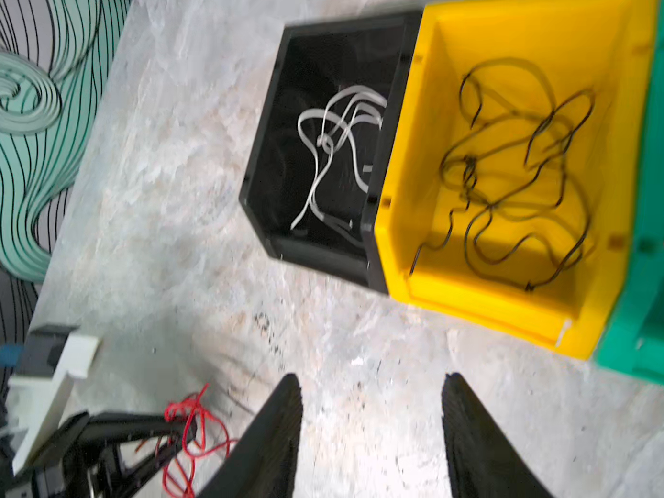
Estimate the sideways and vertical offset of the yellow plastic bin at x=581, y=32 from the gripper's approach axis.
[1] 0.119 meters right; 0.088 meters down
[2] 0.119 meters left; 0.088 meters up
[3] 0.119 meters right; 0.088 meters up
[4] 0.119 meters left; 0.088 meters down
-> 3
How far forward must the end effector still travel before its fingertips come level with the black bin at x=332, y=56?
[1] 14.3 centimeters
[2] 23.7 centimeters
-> 2
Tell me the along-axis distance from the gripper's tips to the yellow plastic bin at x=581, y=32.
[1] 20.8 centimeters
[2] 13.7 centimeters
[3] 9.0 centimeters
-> 2
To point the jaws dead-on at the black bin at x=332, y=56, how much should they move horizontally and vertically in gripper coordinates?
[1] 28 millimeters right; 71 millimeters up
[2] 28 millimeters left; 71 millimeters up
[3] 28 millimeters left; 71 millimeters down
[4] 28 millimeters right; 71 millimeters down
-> 2
